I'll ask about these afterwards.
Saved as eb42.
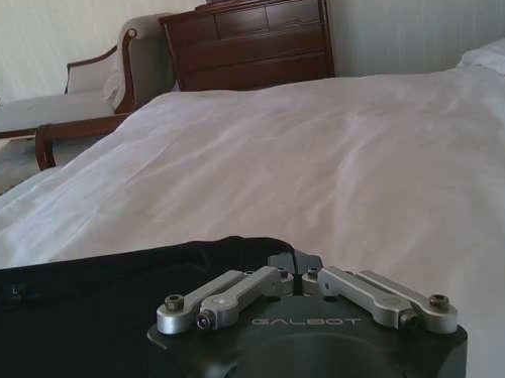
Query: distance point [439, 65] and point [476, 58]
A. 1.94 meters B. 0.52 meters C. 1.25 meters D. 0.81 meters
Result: A
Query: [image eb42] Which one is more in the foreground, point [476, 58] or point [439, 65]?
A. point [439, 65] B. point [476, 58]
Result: B
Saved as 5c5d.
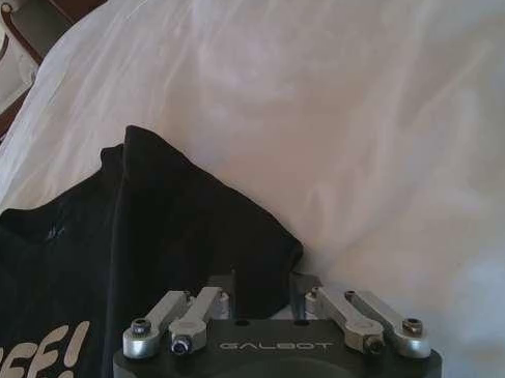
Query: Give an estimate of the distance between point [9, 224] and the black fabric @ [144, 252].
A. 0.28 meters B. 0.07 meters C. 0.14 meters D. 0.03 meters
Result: A
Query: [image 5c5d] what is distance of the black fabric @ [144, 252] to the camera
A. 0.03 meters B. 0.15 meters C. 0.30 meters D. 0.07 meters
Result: C
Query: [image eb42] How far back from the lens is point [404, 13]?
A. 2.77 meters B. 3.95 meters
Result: A
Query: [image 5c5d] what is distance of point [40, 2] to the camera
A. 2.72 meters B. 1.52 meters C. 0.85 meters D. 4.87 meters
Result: A
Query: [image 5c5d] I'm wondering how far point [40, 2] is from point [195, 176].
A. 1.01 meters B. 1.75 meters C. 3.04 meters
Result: C
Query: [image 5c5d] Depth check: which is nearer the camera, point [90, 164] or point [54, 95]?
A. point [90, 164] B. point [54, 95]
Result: A
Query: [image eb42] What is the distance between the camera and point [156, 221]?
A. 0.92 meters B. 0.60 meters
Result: B
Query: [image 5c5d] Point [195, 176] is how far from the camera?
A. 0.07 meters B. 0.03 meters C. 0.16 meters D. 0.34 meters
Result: D
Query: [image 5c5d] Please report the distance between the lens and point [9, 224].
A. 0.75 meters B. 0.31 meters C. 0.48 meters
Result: C
